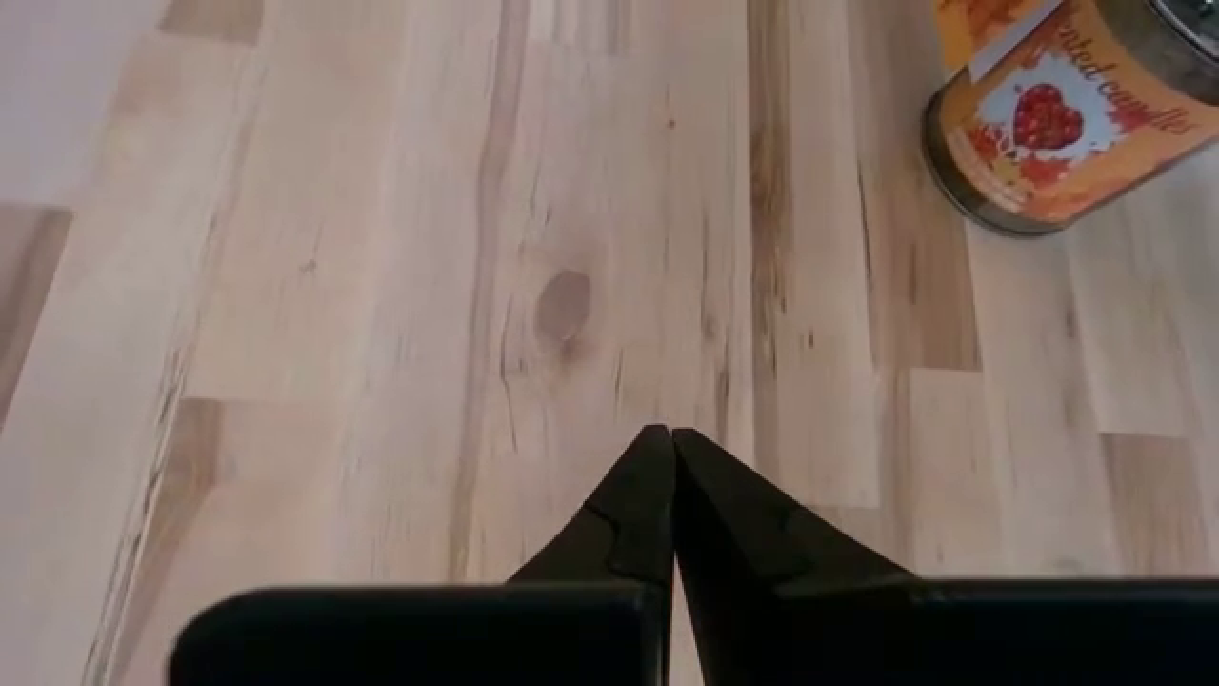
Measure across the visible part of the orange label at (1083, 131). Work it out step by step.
True size ≈ 6.0 cm
Opposite edges: (1023, 42), (1123, 189)
Apparent size = √((1123 - 1023)² + (189 - 42)²) = 178 px
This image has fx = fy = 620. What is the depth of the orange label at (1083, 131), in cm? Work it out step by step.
Distance from the camera = focal length × true size / apparent size = 620 × 6.0 / 178 = 20.9 cm
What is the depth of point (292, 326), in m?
0.191
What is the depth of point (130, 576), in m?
0.166
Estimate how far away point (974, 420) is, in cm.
21.6
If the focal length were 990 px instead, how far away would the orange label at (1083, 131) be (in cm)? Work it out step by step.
Distance from the camera = focal length × true size / apparent size = 990 × 6.0 / 178 = 33.4 cm
